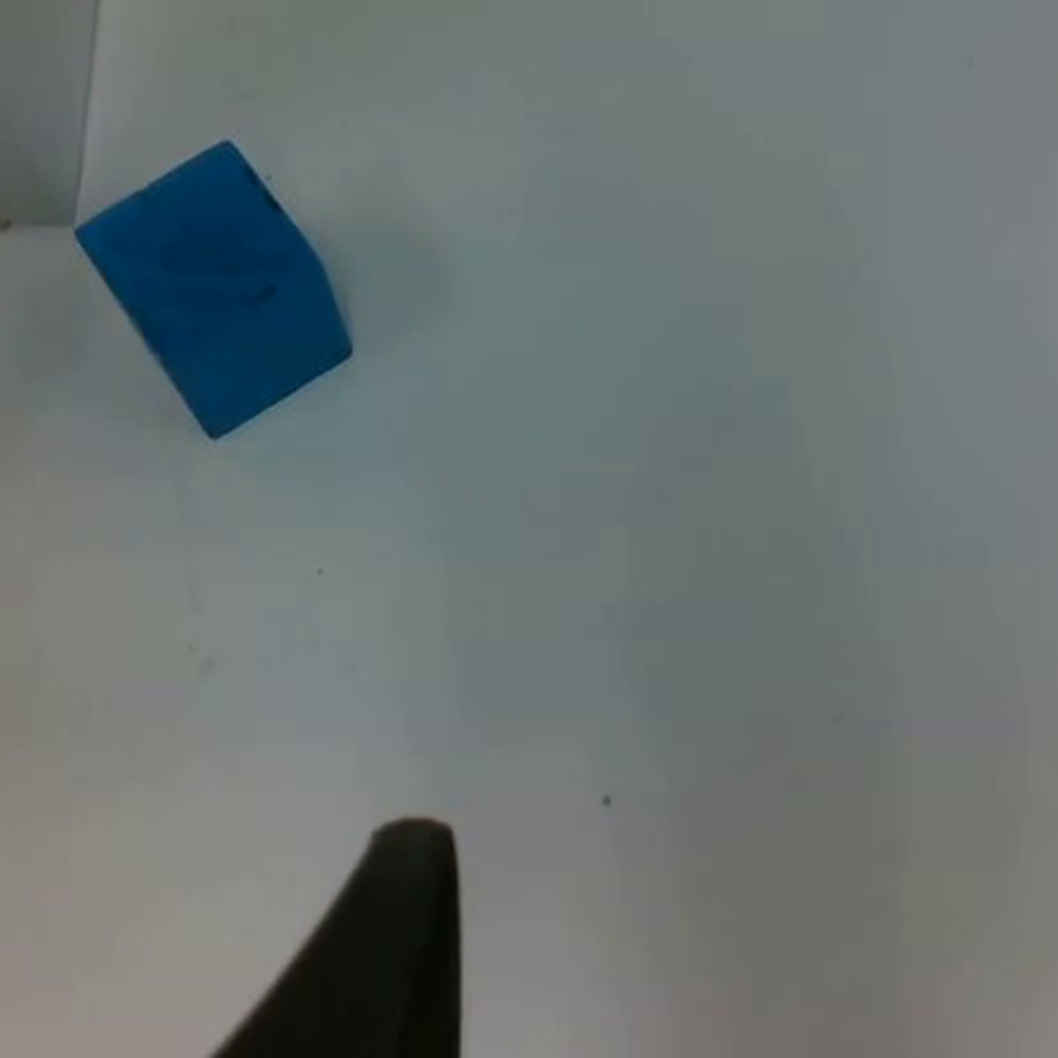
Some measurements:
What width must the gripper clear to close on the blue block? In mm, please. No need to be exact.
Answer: 48
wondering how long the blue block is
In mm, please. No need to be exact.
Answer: 68
